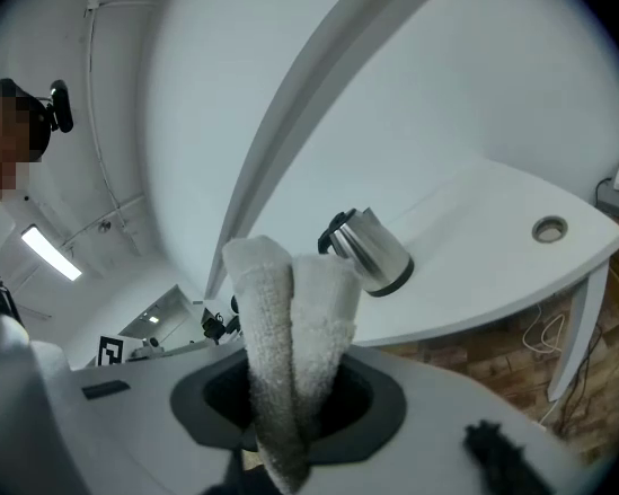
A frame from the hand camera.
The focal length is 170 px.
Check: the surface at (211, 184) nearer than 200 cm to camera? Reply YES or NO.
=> YES
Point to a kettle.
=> (371, 254)
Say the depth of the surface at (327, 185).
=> 79.5 cm
